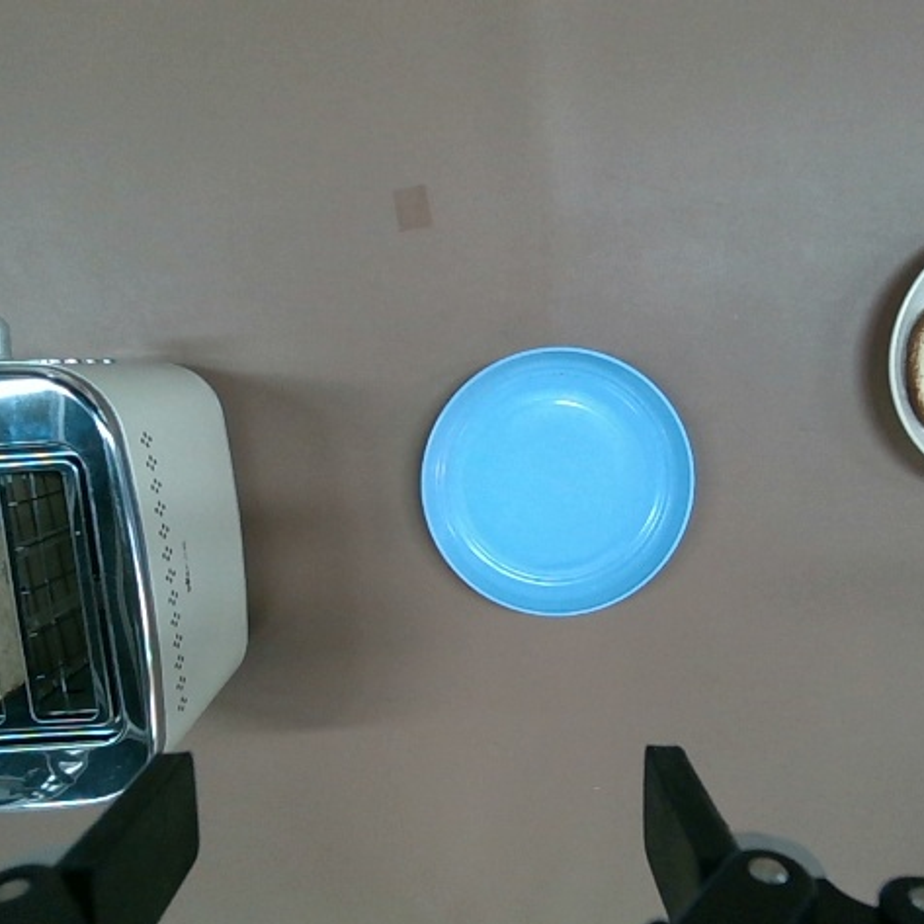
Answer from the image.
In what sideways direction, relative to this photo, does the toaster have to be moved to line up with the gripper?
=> right
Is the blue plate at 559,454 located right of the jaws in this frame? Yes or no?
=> yes
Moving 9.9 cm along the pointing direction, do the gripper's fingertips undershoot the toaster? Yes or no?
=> yes
